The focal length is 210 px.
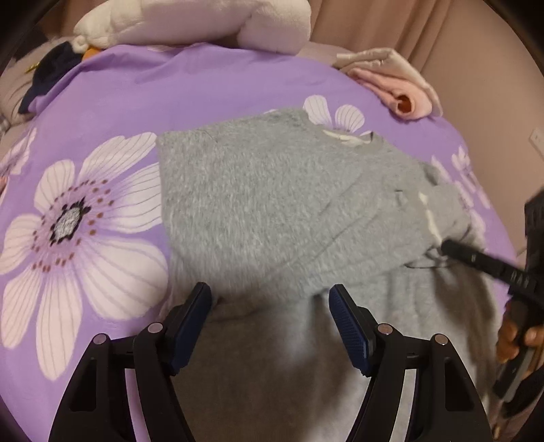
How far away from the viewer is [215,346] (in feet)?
0.336

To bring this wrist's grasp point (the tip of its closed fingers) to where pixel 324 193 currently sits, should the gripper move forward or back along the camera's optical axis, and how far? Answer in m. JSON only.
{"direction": "forward", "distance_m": 0.046}

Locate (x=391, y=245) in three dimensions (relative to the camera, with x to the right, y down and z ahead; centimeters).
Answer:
(9.7, 1.0, 15.0)

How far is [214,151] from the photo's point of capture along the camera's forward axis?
179 mm

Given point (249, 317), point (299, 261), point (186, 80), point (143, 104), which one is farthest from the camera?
point (186, 80)

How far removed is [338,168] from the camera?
210 mm

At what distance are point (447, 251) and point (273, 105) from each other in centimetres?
29.7

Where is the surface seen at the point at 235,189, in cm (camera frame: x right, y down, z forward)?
(-2.9, -3.6, 16.6)

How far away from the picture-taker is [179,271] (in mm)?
119

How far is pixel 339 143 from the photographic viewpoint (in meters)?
0.250

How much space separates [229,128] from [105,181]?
14.6 centimetres

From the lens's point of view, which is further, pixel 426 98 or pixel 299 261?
pixel 426 98

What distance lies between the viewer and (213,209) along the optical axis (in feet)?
0.491

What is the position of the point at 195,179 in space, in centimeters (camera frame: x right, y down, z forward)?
(-6.1, -4.4, 15.6)

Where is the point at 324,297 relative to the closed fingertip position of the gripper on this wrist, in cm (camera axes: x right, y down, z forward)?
(3.6, 0.8, 0.1)

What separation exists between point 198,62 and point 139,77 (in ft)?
0.354

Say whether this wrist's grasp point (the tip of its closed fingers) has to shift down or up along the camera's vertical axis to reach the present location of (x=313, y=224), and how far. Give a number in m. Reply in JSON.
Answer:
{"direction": "up", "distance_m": 0.041}

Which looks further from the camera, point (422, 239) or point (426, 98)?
point (426, 98)

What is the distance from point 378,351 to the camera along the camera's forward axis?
66 millimetres

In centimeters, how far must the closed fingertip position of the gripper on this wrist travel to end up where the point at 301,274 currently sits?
2.2

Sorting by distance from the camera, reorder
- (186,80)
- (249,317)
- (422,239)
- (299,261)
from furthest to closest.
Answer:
1. (186,80)
2. (422,239)
3. (299,261)
4. (249,317)

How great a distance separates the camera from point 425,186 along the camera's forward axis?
0.845ft

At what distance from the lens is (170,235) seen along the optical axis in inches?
5.12

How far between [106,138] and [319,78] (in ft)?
1.244

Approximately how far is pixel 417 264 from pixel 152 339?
0.714ft

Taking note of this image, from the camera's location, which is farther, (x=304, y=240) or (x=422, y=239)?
(x=422, y=239)

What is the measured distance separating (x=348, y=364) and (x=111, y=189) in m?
0.234
